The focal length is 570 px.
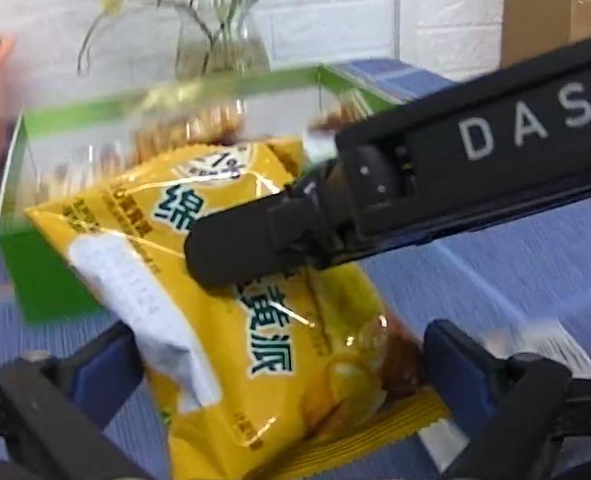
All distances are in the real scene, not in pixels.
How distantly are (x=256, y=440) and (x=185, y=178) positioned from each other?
0.07 meters

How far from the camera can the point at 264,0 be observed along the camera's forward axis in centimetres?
68.5

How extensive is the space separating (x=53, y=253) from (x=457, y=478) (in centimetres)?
25.9

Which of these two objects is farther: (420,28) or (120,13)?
(420,28)

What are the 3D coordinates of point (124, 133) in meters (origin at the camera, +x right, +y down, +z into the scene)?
(-0.145, -0.088, 0.459)

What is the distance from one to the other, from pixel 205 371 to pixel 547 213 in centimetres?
32.6

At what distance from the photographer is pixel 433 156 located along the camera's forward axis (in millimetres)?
77

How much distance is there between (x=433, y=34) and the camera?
799 mm

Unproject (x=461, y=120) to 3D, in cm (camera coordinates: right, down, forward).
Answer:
(2.3, -1.6, 7.4)

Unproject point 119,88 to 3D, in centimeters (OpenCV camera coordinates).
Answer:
(-22.0, -18.6, 66.9)

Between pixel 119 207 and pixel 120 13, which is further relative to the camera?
pixel 120 13

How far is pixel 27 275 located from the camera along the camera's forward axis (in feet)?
0.91

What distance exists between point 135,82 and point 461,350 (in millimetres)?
641

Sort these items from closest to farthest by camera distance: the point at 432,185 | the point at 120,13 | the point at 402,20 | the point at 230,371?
the point at 432,185 < the point at 230,371 < the point at 120,13 < the point at 402,20

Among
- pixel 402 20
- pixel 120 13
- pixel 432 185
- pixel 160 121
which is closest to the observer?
pixel 432 185

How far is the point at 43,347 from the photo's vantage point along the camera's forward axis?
0.934 feet

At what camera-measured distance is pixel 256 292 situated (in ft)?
0.46

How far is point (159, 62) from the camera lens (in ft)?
2.21

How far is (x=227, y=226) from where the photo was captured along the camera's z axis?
0.424ft

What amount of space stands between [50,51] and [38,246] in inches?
17.37

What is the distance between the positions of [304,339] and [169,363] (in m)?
0.03

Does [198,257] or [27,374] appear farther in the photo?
[198,257]

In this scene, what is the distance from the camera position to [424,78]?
2.223 ft
